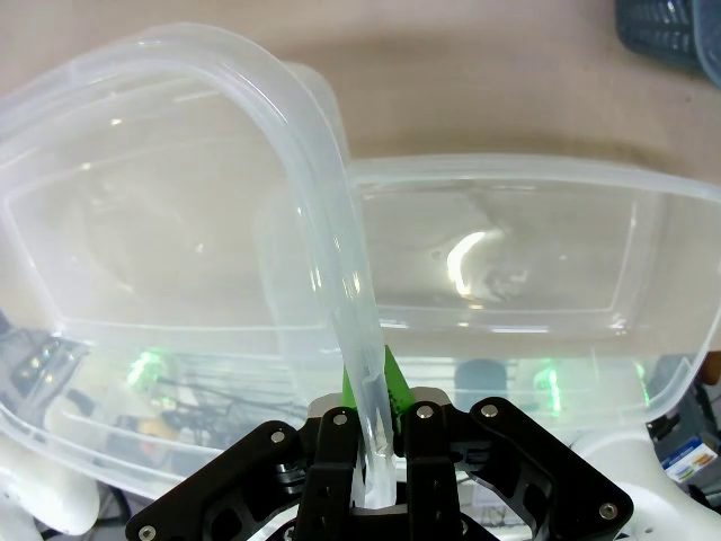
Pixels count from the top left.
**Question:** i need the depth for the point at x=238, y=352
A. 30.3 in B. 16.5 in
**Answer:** B. 16.5 in

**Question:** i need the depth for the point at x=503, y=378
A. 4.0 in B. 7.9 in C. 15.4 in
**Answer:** C. 15.4 in

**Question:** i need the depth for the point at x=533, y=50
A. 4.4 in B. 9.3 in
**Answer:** B. 9.3 in

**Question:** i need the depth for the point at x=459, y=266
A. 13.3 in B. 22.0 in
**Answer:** A. 13.3 in

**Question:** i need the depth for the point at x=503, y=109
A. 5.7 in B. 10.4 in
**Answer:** B. 10.4 in

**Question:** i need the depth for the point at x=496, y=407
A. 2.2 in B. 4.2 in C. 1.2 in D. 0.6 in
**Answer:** B. 4.2 in

